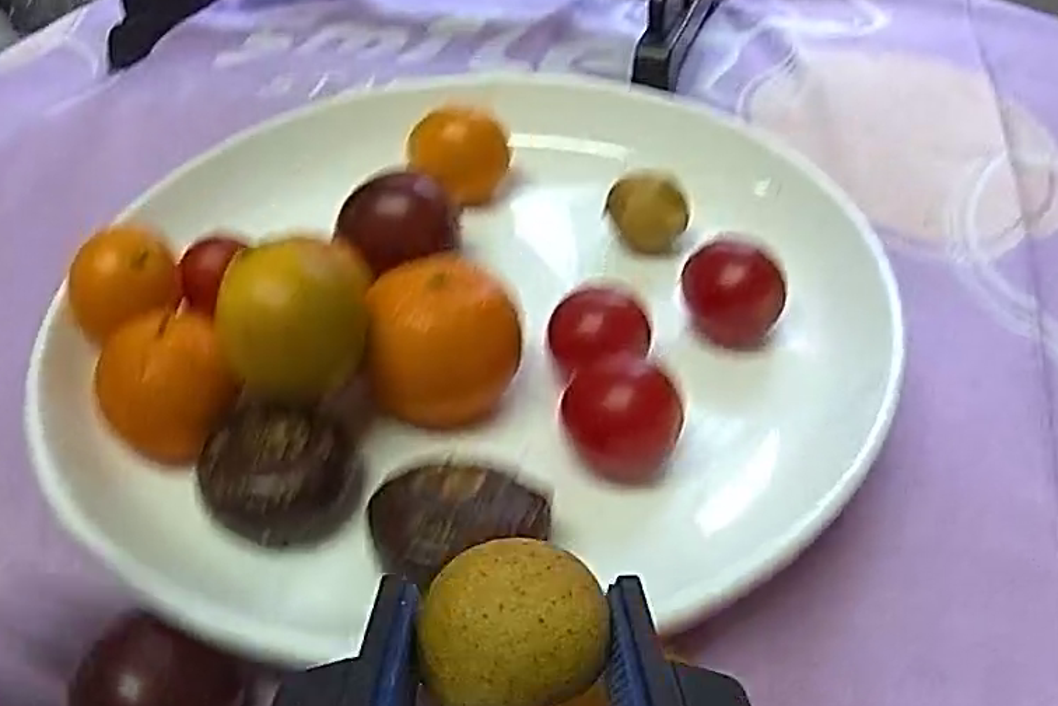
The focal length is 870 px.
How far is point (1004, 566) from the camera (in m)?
0.196
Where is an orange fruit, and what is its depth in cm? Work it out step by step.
Position in the image: (441, 318)
Edge pixels: (443, 255), (446, 427)
Size in pixels = sqrt((446 - 443)^2 + (427 - 255)^2) = 172 px
True size: about 4.6 cm
Depth = focal length * true size / size in pixels = 870 * 4.6 / 172 = 23.3 cm
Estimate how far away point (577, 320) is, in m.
0.235
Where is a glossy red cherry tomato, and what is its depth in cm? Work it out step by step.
Position in the image: (596, 324)
Edge pixels: (547, 336), (645, 314)
Size in pixels = sqrt((645 - 547)^2 + (336 - 314)^2) = 100 px
True size: about 2.8 cm
Depth = focal length * true size / size in pixels = 870 * 2.8 / 100 = 24.4 cm
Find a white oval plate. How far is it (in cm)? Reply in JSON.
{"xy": [791, 419], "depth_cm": 22.6}
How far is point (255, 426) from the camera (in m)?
0.210
